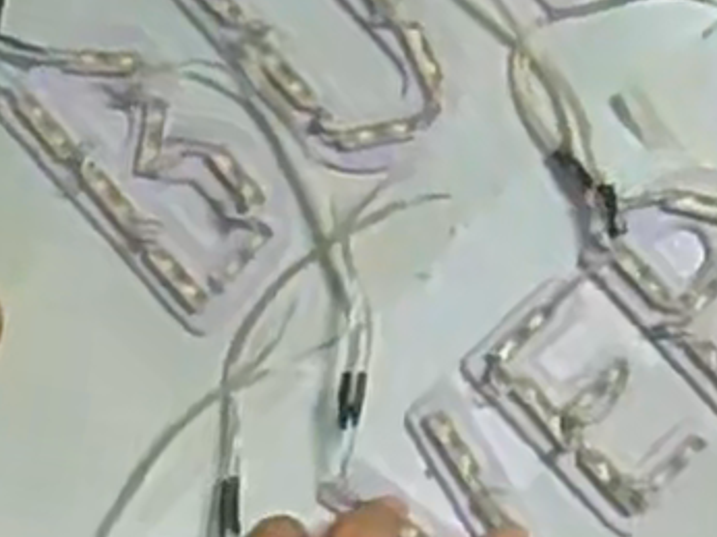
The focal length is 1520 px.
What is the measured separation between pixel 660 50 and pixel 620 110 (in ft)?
0.082

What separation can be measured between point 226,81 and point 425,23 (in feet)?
0.233

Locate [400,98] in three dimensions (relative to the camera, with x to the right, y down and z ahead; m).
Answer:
(0.015, -0.058, 0.520)

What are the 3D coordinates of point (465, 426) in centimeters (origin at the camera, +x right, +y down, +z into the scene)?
(3.6, 5.3, 51.6)

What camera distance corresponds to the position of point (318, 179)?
52.0 centimetres

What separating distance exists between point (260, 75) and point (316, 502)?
146mm

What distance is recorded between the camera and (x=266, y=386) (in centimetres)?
51.7

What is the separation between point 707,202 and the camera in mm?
510

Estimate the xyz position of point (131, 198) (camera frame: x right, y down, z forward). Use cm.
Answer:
(-7.7, -2.4, 52.2)

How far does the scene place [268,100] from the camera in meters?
0.522

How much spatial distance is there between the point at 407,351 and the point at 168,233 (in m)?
0.090

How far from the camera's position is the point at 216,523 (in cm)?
51.7

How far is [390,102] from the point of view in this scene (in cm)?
52.0

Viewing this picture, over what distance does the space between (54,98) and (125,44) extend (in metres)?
0.030

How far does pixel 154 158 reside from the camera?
1.716ft

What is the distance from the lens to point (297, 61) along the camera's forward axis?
522 mm

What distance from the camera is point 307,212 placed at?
52.0 centimetres

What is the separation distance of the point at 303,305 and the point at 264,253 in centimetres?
2.2
